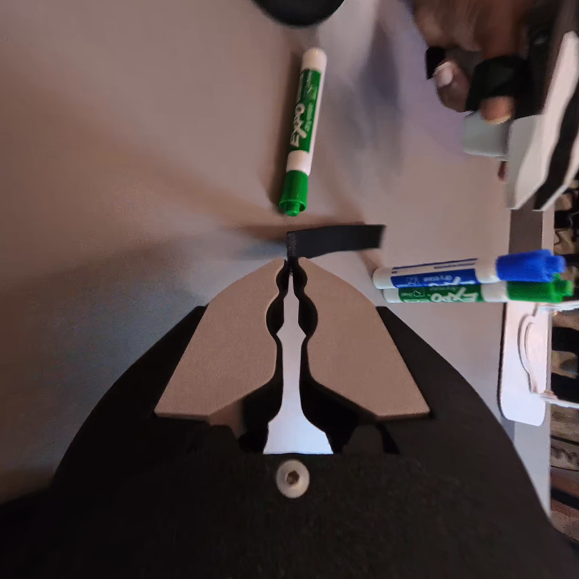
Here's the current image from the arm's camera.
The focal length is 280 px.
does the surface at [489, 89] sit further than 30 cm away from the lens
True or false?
False.
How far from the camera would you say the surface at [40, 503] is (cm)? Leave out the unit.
12.0
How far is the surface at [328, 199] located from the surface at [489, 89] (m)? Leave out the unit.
0.119
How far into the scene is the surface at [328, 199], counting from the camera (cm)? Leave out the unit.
22.2
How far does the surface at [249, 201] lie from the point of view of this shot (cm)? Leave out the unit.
18.4
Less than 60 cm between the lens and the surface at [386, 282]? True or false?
True.
